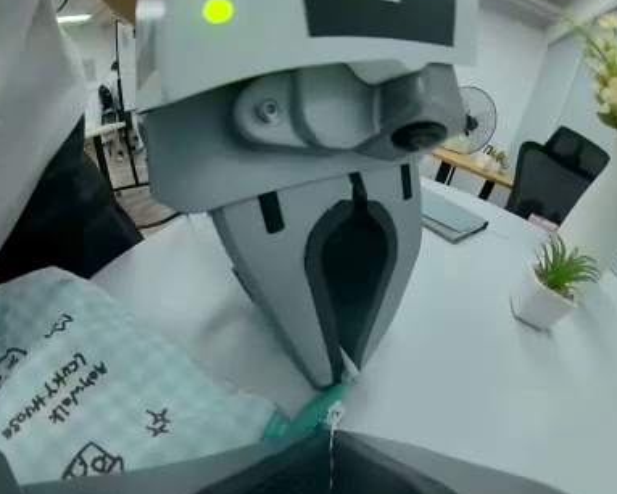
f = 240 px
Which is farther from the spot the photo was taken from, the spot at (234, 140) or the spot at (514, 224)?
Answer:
Between the spot at (234, 140) and the spot at (514, 224), the one lying at greater depth is the spot at (514, 224).
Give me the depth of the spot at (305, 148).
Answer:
The distance from the camera to the spot at (305, 148) comes out to 8.7 cm.
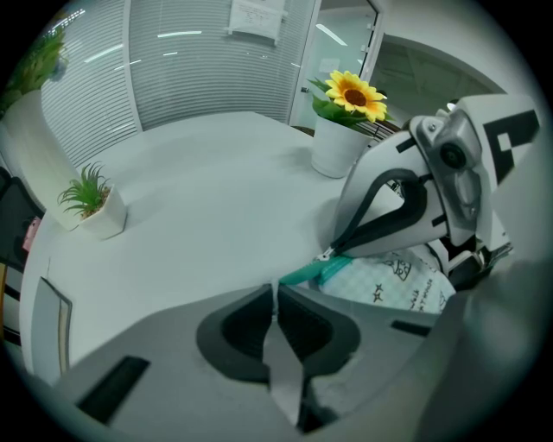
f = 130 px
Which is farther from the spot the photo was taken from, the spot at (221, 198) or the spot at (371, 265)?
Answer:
Between the spot at (221, 198) and the spot at (371, 265), the one lying at greater depth is the spot at (221, 198).
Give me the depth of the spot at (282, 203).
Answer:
The distance from the camera to the spot at (282, 203) comes out to 17.5 cm.
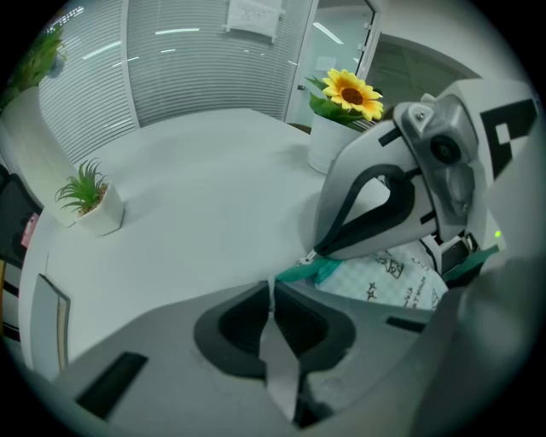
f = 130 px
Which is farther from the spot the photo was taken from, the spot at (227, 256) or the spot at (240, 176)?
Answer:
Between the spot at (227, 256) and the spot at (240, 176), the one lying at greater depth is the spot at (240, 176).
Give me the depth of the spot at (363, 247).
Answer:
The distance from the camera to the spot at (363, 247) comes out to 8.9 cm.
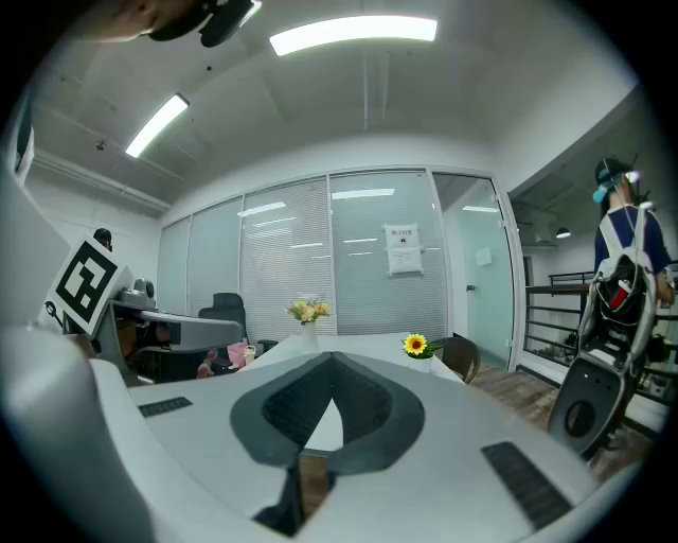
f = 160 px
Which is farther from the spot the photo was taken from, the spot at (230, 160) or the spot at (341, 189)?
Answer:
Between the spot at (230, 160) and the spot at (341, 189), the one lying at greater depth is the spot at (230, 160).
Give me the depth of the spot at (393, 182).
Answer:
The distance from the camera to the spot at (393, 182) comes out to 148.1 cm.
